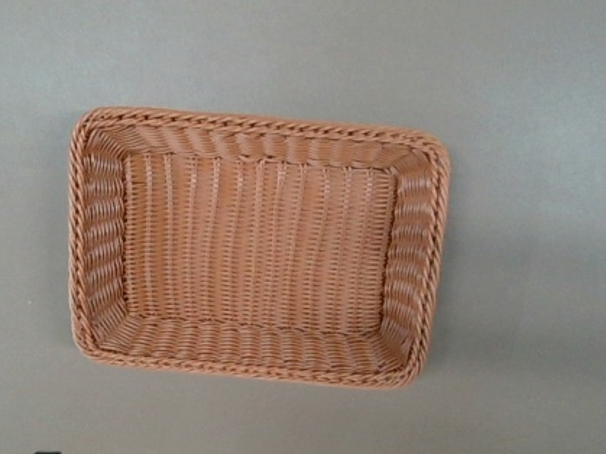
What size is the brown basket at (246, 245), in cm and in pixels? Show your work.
Actual size ≈ 34.3 cm
Opposite edges: (71, 233), (439, 262)
Size in the image = sqrt((439 - 71)^2 + (262 - 233)^2) = 369 px
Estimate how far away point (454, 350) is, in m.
0.602
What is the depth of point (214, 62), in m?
0.550
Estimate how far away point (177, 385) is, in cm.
62.1
